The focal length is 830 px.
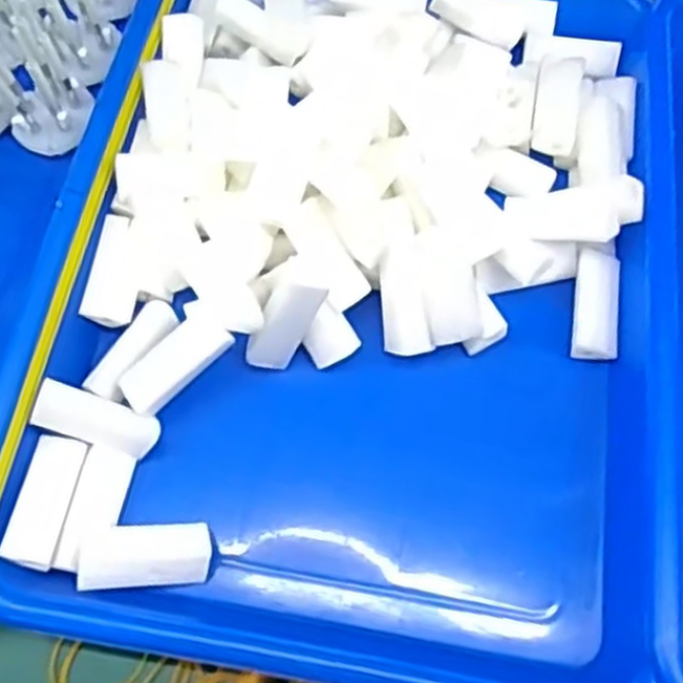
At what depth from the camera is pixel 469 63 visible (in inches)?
14.41

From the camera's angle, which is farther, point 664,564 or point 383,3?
point 383,3

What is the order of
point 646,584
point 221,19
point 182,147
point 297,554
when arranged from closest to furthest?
point 646,584 < point 297,554 < point 182,147 < point 221,19

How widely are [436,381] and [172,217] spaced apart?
0.130 metres

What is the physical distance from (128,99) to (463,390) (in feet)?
0.632

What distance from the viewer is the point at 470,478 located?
33.8cm

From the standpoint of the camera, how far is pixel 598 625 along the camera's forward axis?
12.14 inches

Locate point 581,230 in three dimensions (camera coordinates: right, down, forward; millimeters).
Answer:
(100, -47, 344)

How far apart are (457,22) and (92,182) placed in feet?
0.634

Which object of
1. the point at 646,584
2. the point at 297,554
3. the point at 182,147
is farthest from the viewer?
the point at 182,147

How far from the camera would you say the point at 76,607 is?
30.1 cm

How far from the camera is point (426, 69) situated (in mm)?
378

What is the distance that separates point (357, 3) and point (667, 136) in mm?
158

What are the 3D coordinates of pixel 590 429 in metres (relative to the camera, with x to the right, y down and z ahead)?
(0.100, 0.035, 0.339)

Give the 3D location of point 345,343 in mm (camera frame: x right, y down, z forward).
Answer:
(2, 1, 339)

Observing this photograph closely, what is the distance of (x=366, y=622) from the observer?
1.024ft

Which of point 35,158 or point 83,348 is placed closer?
point 83,348

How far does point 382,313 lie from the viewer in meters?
0.340

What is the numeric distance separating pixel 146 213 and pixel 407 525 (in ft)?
0.536

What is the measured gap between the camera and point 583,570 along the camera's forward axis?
318mm

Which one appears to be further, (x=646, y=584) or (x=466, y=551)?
(x=466, y=551)

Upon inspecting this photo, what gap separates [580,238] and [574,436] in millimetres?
81

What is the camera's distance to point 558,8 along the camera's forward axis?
15.93 inches
